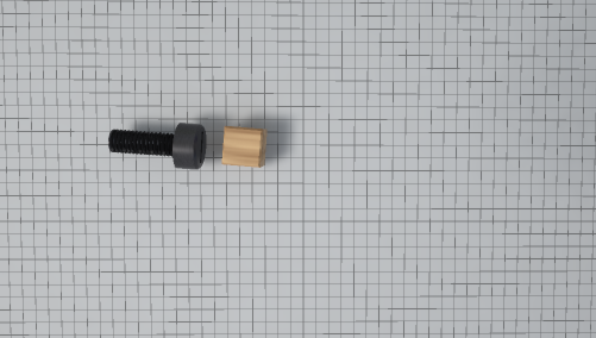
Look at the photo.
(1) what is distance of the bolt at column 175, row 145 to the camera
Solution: 34.5 cm.
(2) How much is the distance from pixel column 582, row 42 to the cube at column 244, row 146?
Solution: 24.2 cm.
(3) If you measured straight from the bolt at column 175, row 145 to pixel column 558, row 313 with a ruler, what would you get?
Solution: 28.7 cm.
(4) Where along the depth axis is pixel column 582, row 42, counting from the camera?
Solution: 35.4 cm.
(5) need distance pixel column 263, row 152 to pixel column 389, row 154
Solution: 8.7 cm.
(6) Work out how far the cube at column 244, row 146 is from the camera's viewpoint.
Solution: 34.8 cm.
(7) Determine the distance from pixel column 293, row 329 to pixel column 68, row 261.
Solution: 16.3 cm.
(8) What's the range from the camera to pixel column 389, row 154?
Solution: 36.7 cm.
